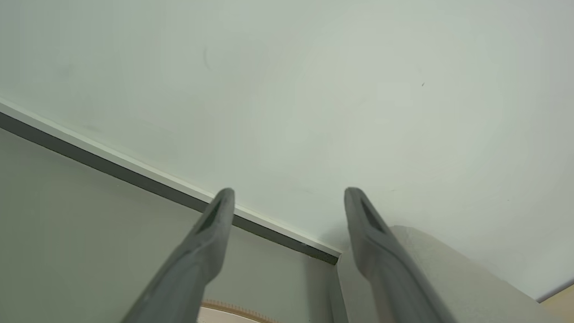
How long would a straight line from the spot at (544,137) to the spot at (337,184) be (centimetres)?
57.5cm

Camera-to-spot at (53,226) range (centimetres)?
46.5cm

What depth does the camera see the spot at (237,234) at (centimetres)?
73.5cm

